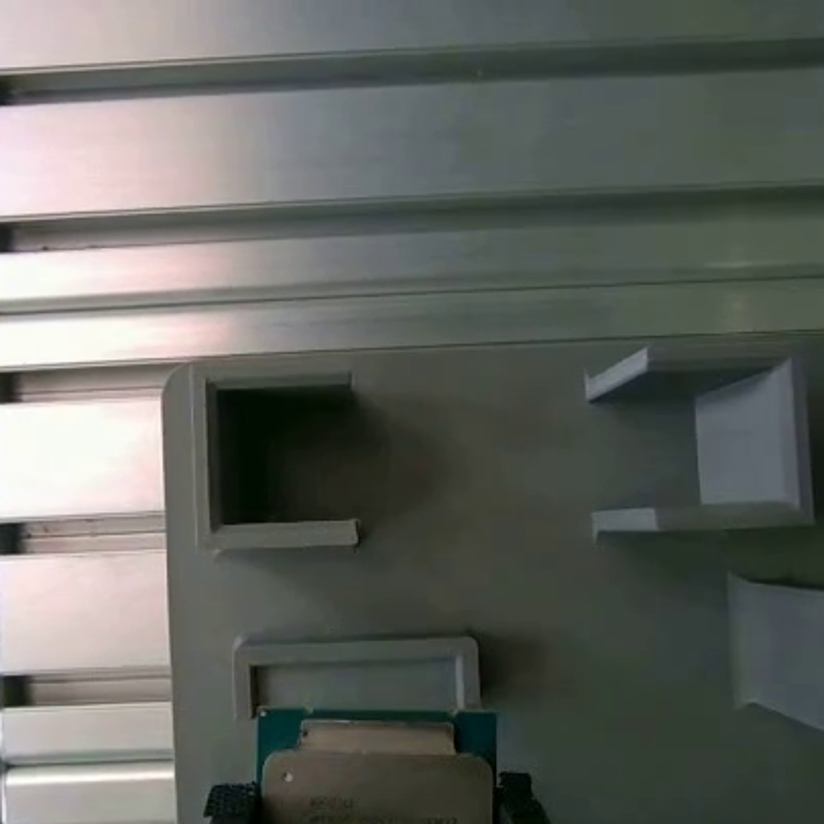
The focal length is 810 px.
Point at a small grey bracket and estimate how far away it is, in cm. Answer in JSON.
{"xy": [747, 395], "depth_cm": 18.0}
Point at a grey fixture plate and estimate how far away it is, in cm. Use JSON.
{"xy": [477, 462], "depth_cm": 20.5}
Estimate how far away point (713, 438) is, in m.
0.197
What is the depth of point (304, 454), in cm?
20.5
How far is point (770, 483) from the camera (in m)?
0.174
